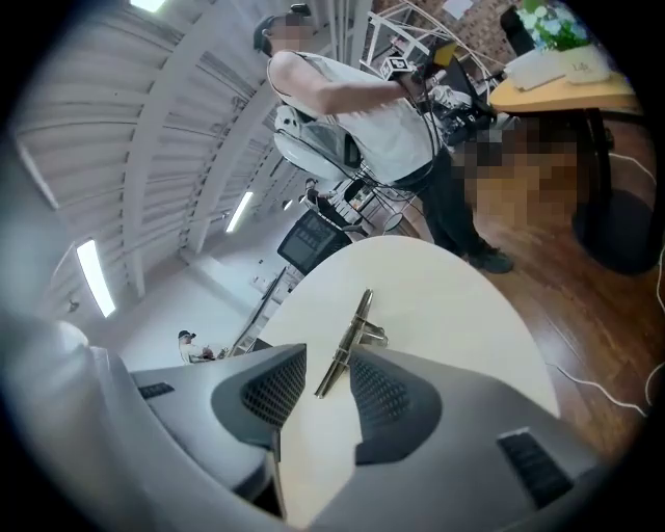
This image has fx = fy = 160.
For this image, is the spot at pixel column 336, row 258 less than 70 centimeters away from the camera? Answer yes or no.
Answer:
yes
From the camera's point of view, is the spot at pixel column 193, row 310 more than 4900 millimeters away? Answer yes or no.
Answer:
no
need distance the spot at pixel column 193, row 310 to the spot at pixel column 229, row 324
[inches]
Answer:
31.0
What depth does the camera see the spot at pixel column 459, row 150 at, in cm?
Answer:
142.3
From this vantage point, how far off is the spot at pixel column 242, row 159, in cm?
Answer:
274.7
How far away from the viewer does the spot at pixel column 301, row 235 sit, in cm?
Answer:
123.2
